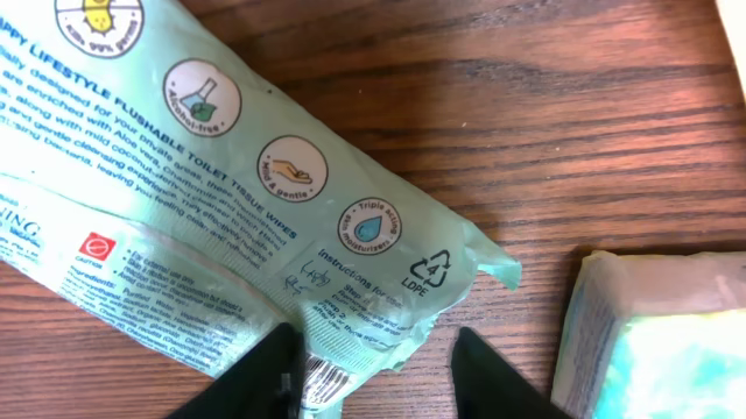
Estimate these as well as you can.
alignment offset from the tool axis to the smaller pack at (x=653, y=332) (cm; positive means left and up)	[-5.9, +1.5]
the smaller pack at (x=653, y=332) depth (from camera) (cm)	7.7
